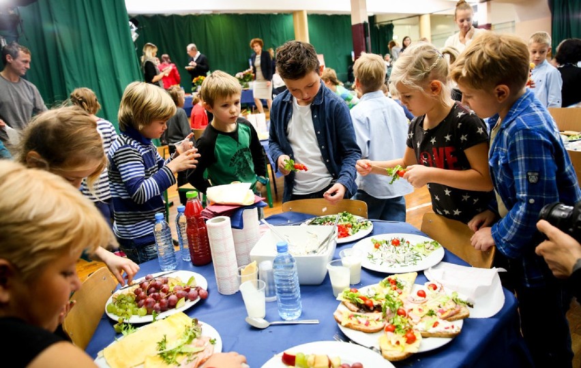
How far from the camera would you say the plastic water bottle at x=286, y=283 is?
1.28 m.

Work out which of the napkin at x=471, y=286 and the point at x=151, y=109 is closer to the camera.
The napkin at x=471, y=286.

How far back from the lens is the white plate at x=376, y=335?
1.16 m.

Which is closer: the bunch of grapes, the plate of sandwiches at x=401, y=315?
The plate of sandwiches.

